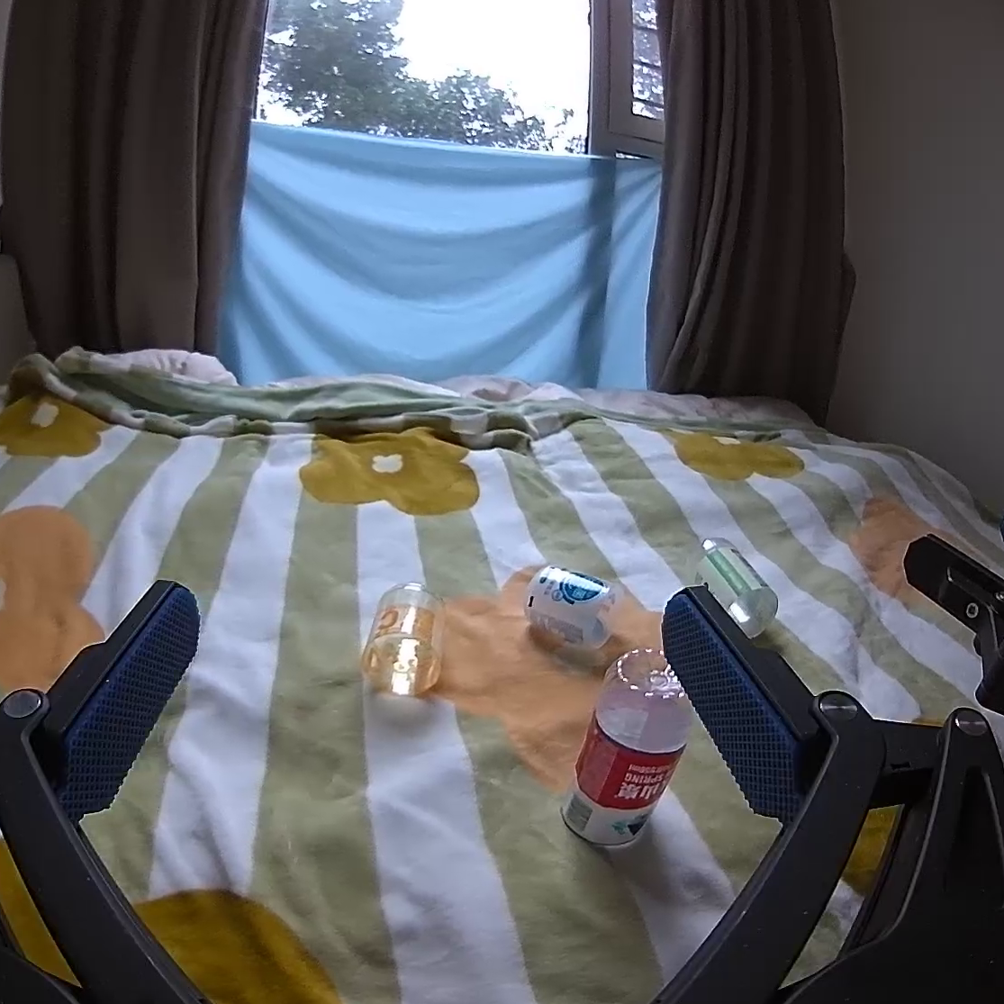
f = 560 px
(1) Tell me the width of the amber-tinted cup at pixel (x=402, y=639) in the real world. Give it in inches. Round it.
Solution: Around 2 in.
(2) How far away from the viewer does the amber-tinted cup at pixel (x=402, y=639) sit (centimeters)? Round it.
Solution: Around 39 cm.
